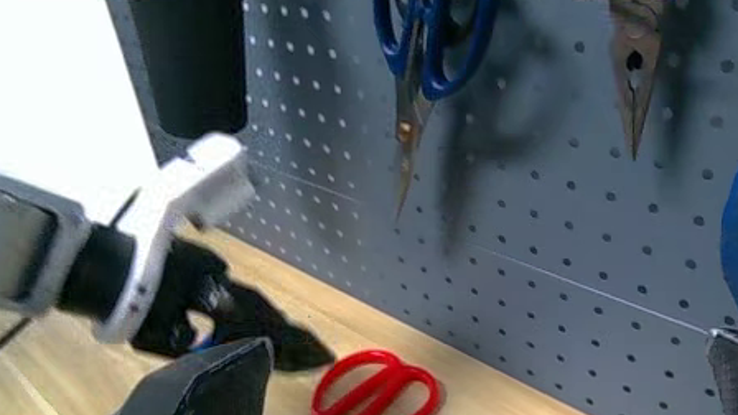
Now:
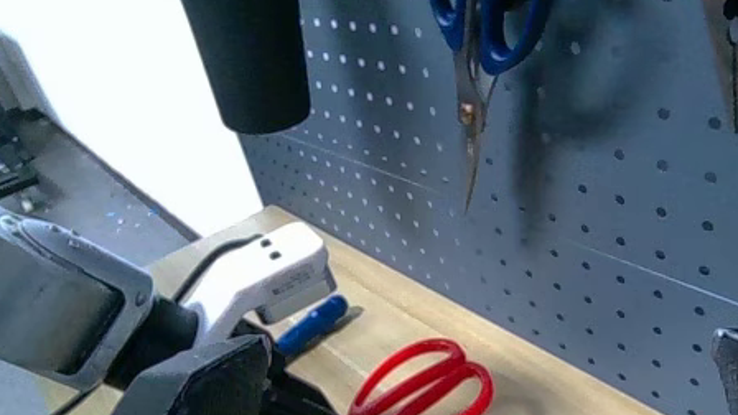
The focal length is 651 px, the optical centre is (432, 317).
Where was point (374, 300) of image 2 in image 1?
[298, 306]
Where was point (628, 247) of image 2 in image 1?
[539, 256]
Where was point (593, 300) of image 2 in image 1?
[506, 303]
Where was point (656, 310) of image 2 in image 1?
[562, 311]
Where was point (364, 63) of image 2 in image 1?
[299, 81]
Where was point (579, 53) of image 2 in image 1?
[504, 88]
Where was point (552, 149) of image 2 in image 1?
[476, 168]
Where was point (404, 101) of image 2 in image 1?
[337, 118]
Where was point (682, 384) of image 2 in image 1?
[582, 376]
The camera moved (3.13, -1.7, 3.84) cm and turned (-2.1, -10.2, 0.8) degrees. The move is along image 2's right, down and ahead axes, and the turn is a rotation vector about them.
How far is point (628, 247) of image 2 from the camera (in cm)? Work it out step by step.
In image 1: (539, 256)
Lens distortion: small
With the camera's turn undone = (539, 256) rotated by (2.1, 10.2, -0.8) degrees = (663, 226)
Parallax in x = 663 - 628 = 35 px
Pixels from centre = 663 - 432 = 231 px
Depth = (focal length * move right - pixels from centre * move ahead) / parallax = (651 * 3.13 - 231 * 3.84) / 35 = (2037.63 - 887.04) / 35 = 1150.59 / 35 = 32.9 cm
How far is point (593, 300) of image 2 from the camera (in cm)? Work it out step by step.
In image 1: (506, 303)
Lens distortion: small
With the camera's turn undone = (506, 303) rotated by (2.1, 10.2, -0.8) degrees = (627, 276)
Parallax in x = 627 - 593 = 34 px
Pixels from centre = 627 - 432 = 195 px
Depth = (focal length * move right - pixels from centre * move ahead) / parallax = (651 * 3.13 - 195 * 3.84) / 34 = (2037.63 - 748.8) / 34 = 1288.83 / 34 = 37.9 cm
